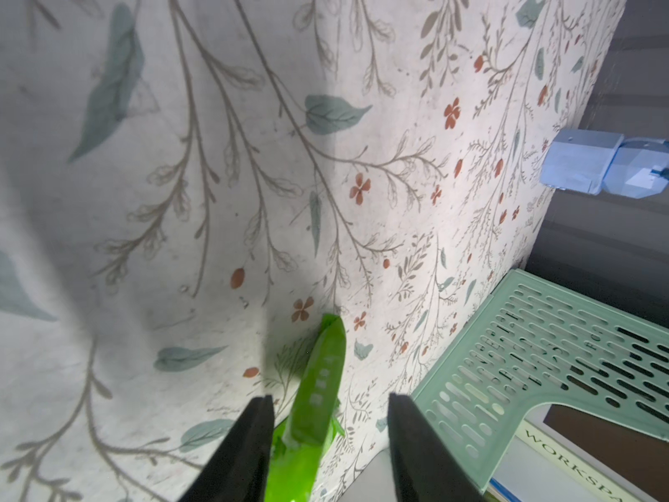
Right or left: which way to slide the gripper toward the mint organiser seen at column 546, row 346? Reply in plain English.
To grasp the mint organiser seen at column 546, row 346, the jaws have to slide right.
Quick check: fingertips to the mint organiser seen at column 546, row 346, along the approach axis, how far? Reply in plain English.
For the fingertips to be even with the mint organiser seen at column 546, row 346, the arm must advance 17.2 centimeters.
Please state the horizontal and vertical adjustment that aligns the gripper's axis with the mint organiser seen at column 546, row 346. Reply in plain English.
In the tool frame, pointing the fingers straight at the mint organiser seen at column 546, row 346 calls for a shift of 24.5 centimeters right and 14.2 centimeters down.
